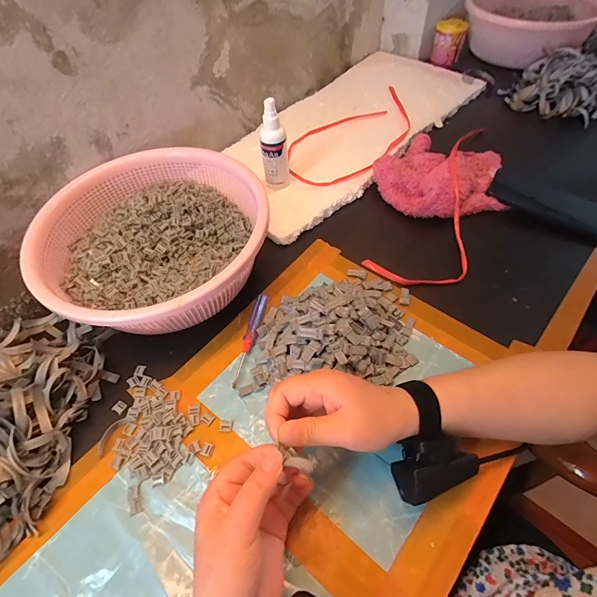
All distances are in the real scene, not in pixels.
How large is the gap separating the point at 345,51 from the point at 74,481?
0.815 metres

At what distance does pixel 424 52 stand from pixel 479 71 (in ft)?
0.391

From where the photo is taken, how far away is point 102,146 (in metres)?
0.488

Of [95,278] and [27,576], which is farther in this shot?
[95,278]

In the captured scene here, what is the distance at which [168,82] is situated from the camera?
1.668 feet

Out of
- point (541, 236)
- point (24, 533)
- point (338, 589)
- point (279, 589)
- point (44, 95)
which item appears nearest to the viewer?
point (279, 589)

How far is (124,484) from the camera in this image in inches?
13.94

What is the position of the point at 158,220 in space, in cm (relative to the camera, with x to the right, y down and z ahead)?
(-19.0, -10.6, 49.7)

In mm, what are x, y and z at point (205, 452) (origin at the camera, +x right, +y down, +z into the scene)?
(-93, 155, 366)

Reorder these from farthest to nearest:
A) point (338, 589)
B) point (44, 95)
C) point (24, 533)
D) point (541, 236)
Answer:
point (541, 236)
point (44, 95)
point (24, 533)
point (338, 589)

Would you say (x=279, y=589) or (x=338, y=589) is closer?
(x=279, y=589)

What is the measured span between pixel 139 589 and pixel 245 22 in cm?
70.0

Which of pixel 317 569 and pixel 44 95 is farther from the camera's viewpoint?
pixel 44 95

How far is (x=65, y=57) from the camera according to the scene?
1.343ft

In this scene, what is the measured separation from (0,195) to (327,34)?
0.585 meters

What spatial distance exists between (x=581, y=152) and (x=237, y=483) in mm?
748

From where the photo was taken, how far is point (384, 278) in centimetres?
48.6

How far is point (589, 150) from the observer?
2.022ft

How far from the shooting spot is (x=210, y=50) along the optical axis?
52.7 cm

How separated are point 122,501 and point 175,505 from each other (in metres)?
0.051

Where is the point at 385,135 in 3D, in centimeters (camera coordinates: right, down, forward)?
(14.4, -26.8, 60.0)

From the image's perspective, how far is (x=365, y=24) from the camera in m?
0.709

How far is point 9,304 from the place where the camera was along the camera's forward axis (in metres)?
0.492
